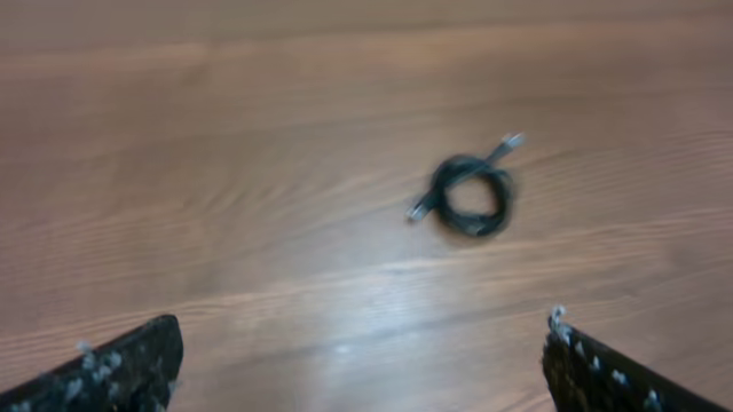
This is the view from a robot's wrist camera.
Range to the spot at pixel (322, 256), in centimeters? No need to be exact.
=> Around 44 cm
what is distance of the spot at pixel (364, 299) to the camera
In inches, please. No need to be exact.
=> Around 17 in
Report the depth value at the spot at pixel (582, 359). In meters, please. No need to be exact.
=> Around 0.08 m
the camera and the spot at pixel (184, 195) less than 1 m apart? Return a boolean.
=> True
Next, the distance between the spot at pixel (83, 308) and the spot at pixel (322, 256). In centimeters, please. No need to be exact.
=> Around 26 cm
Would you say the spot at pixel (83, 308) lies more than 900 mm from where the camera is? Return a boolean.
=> False
